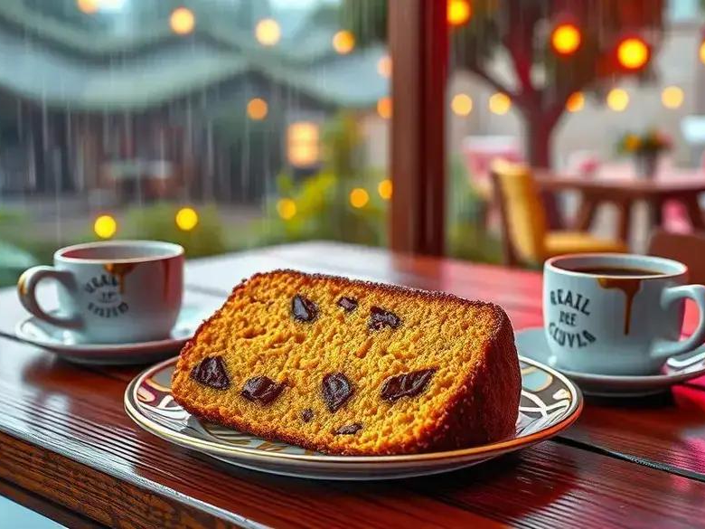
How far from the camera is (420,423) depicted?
613 millimetres

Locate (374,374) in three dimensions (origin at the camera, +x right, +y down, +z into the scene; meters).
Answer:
(0.01, 0.07, 0.67)

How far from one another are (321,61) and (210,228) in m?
0.86

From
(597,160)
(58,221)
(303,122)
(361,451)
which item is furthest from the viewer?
(597,160)

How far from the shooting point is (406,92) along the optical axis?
2325 millimetres

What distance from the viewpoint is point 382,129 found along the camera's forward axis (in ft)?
12.9

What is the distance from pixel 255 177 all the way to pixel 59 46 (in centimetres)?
87

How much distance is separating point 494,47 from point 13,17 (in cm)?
288

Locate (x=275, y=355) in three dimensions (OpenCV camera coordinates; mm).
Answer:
(-54, 64, 725)

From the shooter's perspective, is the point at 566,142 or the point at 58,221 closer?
the point at 58,221

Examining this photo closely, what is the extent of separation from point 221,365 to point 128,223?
2.55m

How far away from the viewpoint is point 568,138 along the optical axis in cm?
678

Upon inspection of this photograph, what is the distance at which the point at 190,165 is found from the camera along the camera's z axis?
11.3 feet

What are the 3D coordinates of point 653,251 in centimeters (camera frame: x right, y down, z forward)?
(42, -2, 144)

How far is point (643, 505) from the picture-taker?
23.3 inches

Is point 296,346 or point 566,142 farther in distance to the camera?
point 566,142

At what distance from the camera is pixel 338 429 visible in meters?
0.65

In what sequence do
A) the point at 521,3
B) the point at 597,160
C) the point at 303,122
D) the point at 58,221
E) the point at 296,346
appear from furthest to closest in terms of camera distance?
the point at 597,160 → the point at 521,3 → the point at 303,122 → the point at 58,221 → the point at 296,346

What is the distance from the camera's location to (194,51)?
3351 millimetres

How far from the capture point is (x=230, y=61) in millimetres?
3456

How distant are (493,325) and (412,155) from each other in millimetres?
1714

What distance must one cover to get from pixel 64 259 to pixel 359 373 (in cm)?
37
